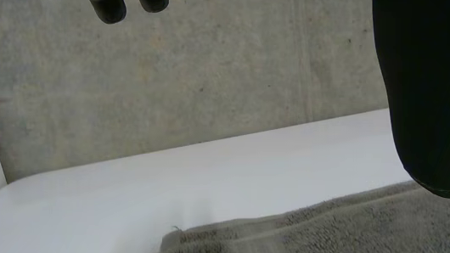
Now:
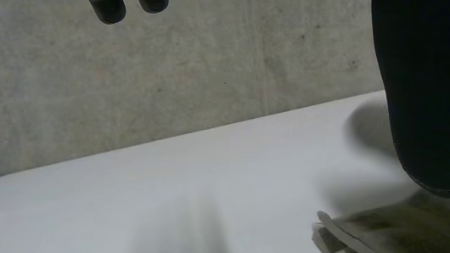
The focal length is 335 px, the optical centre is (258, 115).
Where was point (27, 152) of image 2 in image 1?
[62, 150]
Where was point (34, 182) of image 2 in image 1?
[69, 178]
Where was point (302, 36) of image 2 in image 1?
[349, 39]
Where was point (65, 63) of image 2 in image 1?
[109, 57]
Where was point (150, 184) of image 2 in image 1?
[198, 179]
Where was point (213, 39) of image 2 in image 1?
[259, 39]
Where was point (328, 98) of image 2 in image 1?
[374, 106]
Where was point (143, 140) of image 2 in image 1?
[181, 142]
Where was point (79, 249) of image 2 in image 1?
[129, 236]
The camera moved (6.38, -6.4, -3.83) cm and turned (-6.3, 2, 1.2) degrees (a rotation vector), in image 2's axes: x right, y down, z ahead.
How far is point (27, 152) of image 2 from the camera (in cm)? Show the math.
In image 1: (62, 150)
Lens distortion: small
With the camera's turn undone = (62, 150) rotated by (6.3, -2, -1.2) degrees = (48, 118)
Shift in y = 118 − 152 = -34 px
Pixels from centre = 118 − 115 = 3 px
Depth = (focal length × move down − pixels from centre × move ahead) / shift = (335 × (-6.4) − 3 × (-3.83)) / (-34) = (-2144 − (-11.49)) / (-34) = -2132.51 / (-34) = 62.7 cm
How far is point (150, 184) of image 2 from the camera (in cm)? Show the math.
In image 1: (198, 179)
Lens distortion: small
With the camera's turn undone = (198, 179) rotated by (6.3, -2, -1.2) degrees = (188, 143)
Shift in y = 143 − 184 = -41 px
Pixels from centre = 143 − 115 = 28 px
Depth = (focal length × move down − pixels from centre × move ahead) / shift = (335 × (-6.4) − 28 × (-3.83)) / (-41) = (-2144 − (-107.24)) / (-41) = -2036.76 / (-41) = 49.7 cm
